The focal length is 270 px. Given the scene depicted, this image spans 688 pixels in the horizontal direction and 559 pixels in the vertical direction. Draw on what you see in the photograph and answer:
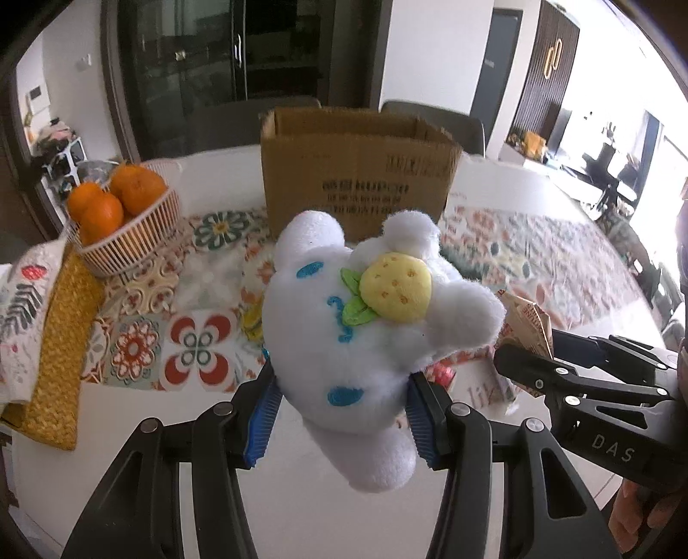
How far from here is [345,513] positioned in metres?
0.170

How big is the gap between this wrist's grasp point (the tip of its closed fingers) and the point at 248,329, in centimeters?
15.1

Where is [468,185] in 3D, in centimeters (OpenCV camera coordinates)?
(29.1, -24.3, 51.8)

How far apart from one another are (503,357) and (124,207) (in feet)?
1.483

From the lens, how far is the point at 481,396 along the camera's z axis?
9.48 inches

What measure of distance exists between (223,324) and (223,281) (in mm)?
62

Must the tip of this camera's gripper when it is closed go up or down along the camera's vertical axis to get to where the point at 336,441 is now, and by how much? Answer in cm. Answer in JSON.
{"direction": "down", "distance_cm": 2.5}

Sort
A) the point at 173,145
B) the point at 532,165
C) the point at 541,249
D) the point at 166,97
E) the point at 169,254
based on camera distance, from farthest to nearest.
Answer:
1. the point at 532,165
2. the point at 173,145
3. the point at 166,97
4. the point at 541,249
5. the point at 169,254

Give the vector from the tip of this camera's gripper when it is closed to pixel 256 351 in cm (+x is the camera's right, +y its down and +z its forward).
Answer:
(-8.6, 2.6, 12.8)

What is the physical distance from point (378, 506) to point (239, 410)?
190mm

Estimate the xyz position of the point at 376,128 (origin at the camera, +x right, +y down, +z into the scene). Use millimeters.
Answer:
(56, -256, 355)

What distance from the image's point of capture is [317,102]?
0.543 m

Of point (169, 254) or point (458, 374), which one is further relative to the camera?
point (169, 254)

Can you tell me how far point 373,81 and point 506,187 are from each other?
102.0cm

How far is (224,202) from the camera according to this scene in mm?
411

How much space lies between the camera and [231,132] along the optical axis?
54.6cm

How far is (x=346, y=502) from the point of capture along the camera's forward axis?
0.577 ft

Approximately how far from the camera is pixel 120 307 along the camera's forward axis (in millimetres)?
271

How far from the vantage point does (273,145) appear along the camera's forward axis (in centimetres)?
23.5

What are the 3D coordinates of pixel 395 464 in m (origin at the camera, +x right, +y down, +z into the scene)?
(0.023, 0.072, 0.092)

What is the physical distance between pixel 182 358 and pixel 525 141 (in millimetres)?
3110

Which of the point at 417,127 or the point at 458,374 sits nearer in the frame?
the point at 458,374

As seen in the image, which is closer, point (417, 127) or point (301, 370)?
point (301, 370)

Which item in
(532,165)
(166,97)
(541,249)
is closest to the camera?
(541,249)

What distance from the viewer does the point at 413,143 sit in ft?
0.805

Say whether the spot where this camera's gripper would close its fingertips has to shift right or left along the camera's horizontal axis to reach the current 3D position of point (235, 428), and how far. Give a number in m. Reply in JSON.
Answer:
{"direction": "left", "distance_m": 0.032}

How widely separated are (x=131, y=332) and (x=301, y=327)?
0.299 metres
